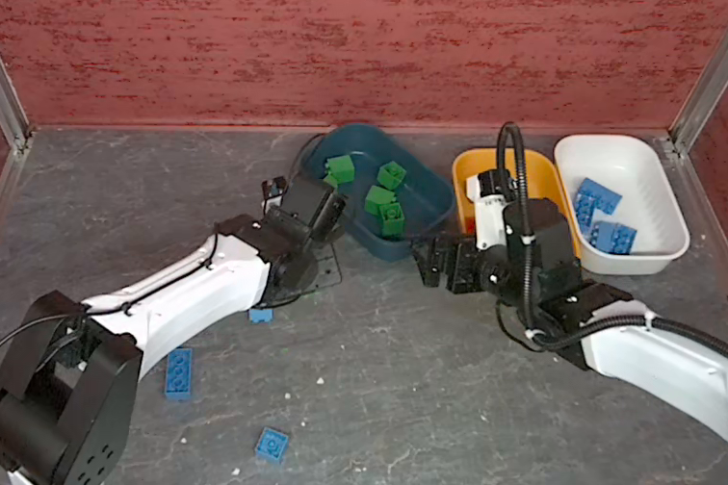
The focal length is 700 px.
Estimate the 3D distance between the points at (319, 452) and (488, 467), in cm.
21.3
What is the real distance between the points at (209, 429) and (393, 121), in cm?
63.2
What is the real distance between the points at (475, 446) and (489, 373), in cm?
10.5
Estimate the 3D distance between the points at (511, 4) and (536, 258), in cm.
51.4
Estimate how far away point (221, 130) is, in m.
1.249
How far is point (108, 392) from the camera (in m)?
0.476
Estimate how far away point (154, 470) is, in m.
0.872
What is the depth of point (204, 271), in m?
0.598
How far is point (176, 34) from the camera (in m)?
1.114
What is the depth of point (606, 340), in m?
0.625
